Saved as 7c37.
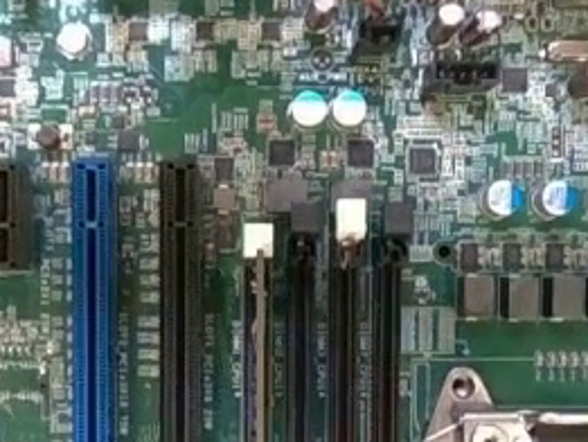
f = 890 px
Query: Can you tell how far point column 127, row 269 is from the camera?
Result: Its depth is about 21.1 cm.
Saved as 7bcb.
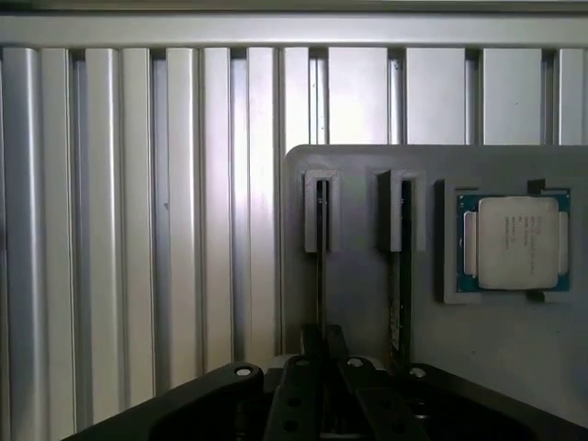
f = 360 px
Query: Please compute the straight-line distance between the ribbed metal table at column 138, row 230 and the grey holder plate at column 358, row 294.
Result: It comes to 11.3 cm.
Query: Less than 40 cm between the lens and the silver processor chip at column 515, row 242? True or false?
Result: true
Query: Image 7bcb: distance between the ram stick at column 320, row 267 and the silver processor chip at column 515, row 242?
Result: About 8.9 cm, straight-line.
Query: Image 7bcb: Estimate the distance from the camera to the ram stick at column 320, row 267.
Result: Close to 16.2 cm.
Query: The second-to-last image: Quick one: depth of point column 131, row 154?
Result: 21.4 cm from the camera.
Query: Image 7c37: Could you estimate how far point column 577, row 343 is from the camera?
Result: 21.7 cm, roughly.
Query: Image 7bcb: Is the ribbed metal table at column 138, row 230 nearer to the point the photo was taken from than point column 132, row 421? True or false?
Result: false
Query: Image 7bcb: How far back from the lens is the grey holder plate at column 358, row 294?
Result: It's about 17.5 cm away.
